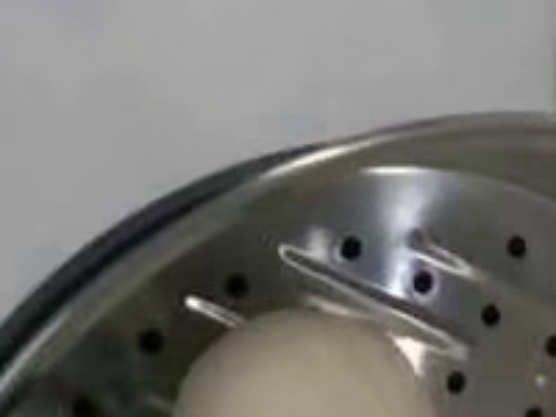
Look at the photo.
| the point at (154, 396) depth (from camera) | 9.5 inches |
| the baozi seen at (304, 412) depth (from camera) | 9.0 inches |
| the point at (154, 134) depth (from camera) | 15.8 inches |
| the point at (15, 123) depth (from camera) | 15.2 inches |
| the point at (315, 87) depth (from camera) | 16.6 inches |
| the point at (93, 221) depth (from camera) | 15.4 inches |
